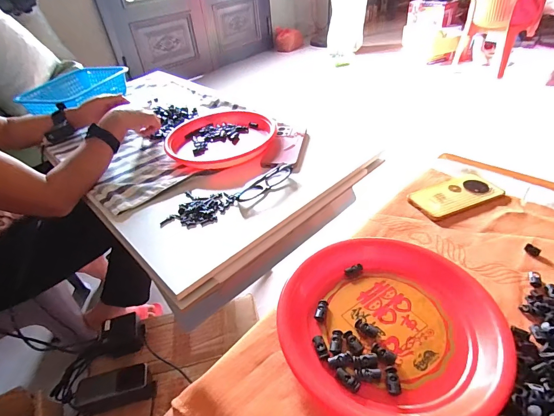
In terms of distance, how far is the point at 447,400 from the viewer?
341mm

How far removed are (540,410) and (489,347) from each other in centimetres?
7.6

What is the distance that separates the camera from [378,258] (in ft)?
1.59

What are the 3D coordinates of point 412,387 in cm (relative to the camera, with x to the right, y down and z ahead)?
(14.5, 19.3, 35.8)

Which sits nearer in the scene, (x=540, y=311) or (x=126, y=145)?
(x=540, y=311)

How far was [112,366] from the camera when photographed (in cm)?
72.9

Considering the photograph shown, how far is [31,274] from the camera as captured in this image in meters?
0.72

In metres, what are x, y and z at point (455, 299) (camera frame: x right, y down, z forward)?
(0.230, 0.118, 0.430)

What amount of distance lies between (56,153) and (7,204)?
9.17 inches

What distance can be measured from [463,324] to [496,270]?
11.8cm

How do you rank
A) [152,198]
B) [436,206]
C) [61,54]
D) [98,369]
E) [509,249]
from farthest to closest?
[61,54]
[98,369]
[152,198]
[436,206]
[509,249]

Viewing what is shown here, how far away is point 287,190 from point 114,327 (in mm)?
504

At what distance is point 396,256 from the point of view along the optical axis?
0.48 metres

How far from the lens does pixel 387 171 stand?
833 millimetres

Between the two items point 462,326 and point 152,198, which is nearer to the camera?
point 462,326

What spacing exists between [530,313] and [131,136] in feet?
2.99

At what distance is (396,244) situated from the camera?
486 millimetres

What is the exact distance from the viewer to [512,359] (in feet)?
1.16

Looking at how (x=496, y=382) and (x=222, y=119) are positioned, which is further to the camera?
(x=222, y=119)

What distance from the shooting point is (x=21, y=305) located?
0.72 meters

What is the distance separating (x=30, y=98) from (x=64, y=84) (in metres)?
0.13

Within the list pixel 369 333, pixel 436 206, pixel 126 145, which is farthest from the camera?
pixel 126 145

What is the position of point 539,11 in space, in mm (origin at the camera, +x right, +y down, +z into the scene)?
(1684, -1257, 2136)
